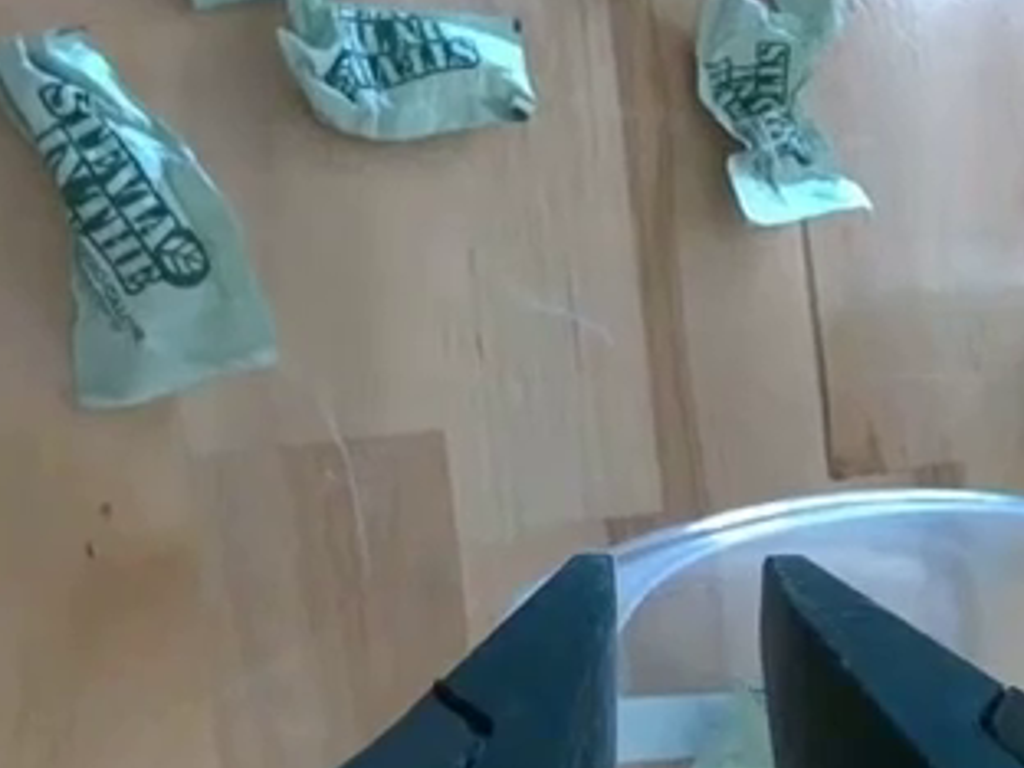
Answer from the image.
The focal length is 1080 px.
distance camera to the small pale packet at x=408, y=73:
17.9 cm.
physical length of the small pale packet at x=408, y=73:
4.3 cm.
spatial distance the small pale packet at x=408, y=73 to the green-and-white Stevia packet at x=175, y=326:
5.8 cm.
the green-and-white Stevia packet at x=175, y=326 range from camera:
15.7 cm.
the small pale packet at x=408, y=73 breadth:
2.3 cm.
